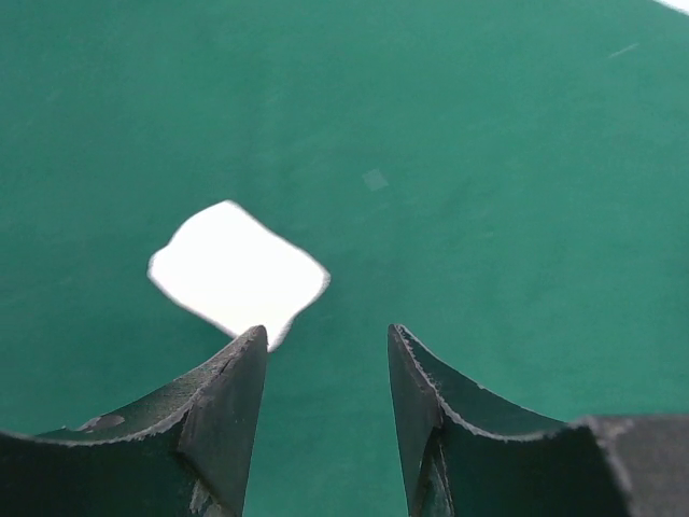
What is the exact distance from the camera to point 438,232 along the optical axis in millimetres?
236

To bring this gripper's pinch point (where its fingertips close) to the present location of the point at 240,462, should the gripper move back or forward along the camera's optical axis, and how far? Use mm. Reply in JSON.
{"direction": "back", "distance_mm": 42}

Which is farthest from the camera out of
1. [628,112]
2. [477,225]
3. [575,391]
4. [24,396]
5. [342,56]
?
[628,112]

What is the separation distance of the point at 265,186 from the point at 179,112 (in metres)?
0.051

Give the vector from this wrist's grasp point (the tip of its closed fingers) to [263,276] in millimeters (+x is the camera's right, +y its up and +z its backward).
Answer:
(-34, 18, -51)

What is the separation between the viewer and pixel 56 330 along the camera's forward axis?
6.77 inches

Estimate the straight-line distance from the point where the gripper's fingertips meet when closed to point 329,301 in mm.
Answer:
65

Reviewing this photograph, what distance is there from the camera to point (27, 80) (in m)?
0.171

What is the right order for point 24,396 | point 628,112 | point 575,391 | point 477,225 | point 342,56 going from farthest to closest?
point 628,112, point 575,391, point 477,225, point 342,56, point 24,396

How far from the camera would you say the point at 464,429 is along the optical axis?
0.061 m

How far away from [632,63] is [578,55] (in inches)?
1.99

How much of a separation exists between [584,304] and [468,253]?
0.095 m

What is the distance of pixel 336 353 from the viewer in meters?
0.214

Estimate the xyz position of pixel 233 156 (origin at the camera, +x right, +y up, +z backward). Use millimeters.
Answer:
(-56, 50, -198)

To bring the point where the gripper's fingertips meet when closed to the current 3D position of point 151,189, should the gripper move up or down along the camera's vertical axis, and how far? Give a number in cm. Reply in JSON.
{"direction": "up", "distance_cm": 5.7}

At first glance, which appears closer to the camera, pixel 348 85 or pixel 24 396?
pixel 24 396

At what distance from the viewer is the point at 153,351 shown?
184mm

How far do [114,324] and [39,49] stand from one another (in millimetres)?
119

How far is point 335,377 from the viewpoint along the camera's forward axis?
8.39 inches

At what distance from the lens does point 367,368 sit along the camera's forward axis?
0.219 meters

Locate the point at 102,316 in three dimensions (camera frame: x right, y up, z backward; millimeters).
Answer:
(-106, -23, -178)

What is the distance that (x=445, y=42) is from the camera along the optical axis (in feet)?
0.790

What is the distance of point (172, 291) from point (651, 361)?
315mm

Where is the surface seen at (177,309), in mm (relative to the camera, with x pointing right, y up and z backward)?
(-78, -21, -188)

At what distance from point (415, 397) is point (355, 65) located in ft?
0.612

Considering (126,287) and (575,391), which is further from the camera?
(575,391)
